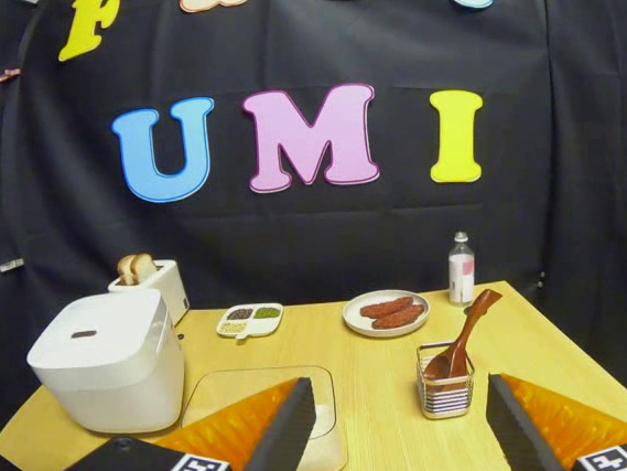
The range from the camera to the chopstick holder seen at (x=445, y=393) is 0.42 m.
Relative to the camera, the surface at (x=607, y=342) sits at a depth of 0.74 m.
For the surface at (x=606, y=250) versus the surface at (x=105, y=171), the deeper object is the surface at (x=105, y=171).
Between the surface at (x=558, y=445) and the surface at (x=216, y=191), the one that lies farther from the camera is the surface at (x=216, y=191).
The actual distance between the chopstick holder seen at (x=445, y=393) and the surface at (x=105, y=171) is close to 1.09 m.
In camera coordinates, the surface at (x=175, y=437) has a depth of 0.09 m.
The image puts the surface at (x=510, y=79) at a depth of 0.92 m.
